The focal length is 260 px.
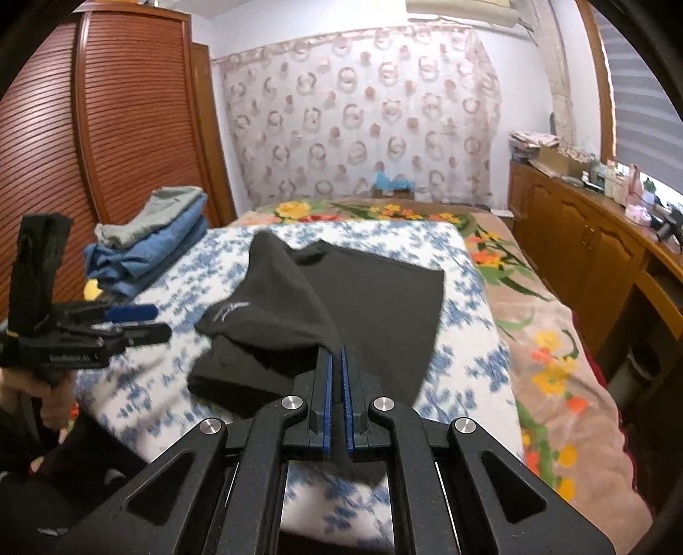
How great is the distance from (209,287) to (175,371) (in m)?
0.157

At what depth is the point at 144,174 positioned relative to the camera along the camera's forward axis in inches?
33.98

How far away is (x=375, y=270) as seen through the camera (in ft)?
1.107

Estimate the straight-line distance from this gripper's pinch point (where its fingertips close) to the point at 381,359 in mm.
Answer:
101

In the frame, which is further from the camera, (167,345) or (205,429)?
(167,345)

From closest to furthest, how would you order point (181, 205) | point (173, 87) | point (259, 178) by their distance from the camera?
1. point (181, 205)
2. point (173, 87)
3. point (259, 178)

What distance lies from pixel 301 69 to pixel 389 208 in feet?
4.759

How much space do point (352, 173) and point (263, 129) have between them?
0.881 meters

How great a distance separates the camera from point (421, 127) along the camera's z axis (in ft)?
5.549

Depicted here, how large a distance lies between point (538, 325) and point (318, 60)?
221.9cm

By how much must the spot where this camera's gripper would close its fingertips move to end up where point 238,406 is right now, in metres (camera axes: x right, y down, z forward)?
(-0.079, 0.064, 0.058)

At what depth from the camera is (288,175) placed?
84.55 inches

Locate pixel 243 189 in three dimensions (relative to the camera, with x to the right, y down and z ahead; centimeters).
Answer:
(-87.0, -89.5, 230.0)

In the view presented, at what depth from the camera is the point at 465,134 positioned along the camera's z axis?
5.238 ft

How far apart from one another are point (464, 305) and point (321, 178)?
6.809 feet

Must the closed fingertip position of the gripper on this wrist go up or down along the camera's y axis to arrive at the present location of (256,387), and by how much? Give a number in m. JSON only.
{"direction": "down", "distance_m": 0.041}

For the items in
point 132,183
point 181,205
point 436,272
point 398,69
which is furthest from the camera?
point 398,69

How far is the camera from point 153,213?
0.462 m

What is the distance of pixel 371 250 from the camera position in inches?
15.57

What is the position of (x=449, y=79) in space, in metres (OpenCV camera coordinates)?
(0.861, -1.528, 1.392)

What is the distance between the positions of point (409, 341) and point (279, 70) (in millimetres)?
2334

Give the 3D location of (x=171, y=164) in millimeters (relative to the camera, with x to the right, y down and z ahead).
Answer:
(-801, -583, 1018)

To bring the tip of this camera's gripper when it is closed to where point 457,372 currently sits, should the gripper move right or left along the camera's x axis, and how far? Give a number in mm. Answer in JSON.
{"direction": "right", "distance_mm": 105}

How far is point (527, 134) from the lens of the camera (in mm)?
1314

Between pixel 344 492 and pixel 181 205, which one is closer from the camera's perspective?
pixel 344 492

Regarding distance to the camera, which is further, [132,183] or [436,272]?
[132,183]

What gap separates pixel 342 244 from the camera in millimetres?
423
